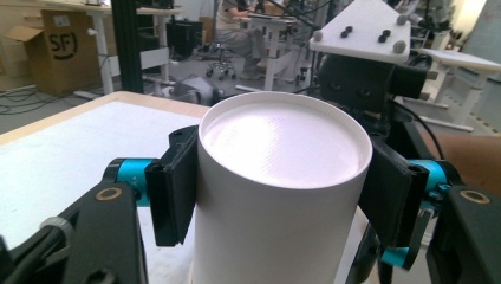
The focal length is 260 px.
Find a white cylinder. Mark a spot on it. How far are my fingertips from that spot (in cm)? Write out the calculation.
Where the fingertips would meet: at (274, 156), depth ≈ 11.2 cm
White cylinder: at (286, 148), depth ≈ 8.8 cm
Ahead = object depth - fingertip depth = 8.8 - 11.2 = -2.4 cm
Right of the fingertips ≈ 0.2 cm
Down from the fingertips ≈ -0.4 cm
Straight-line distance = √(ahead² + right² + down²) = √((-2.4)² + 0.2² + (-0.4)²) = 2.4 cm
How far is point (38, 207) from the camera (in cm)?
27.5
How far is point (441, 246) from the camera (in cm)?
6.8
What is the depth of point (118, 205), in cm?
6.4
